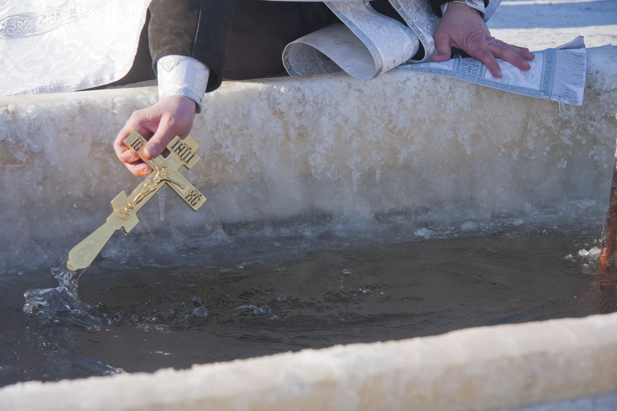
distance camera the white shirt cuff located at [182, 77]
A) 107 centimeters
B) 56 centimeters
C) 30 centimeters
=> A) 107 centimeters
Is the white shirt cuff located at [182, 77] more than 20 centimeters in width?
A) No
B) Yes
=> A) No
